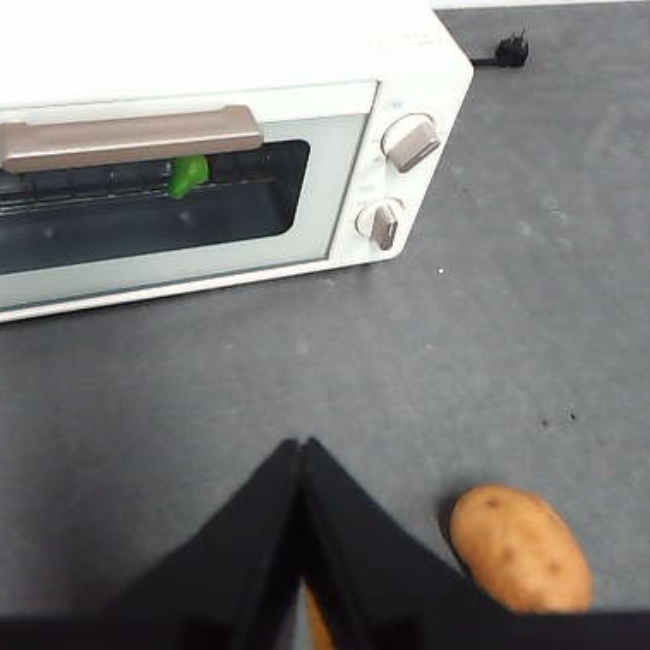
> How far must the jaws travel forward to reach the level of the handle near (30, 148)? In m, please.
0.281 metres along the approach axis.
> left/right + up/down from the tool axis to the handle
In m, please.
You'd go 0.134 metres to the left and 0.010 metres up.
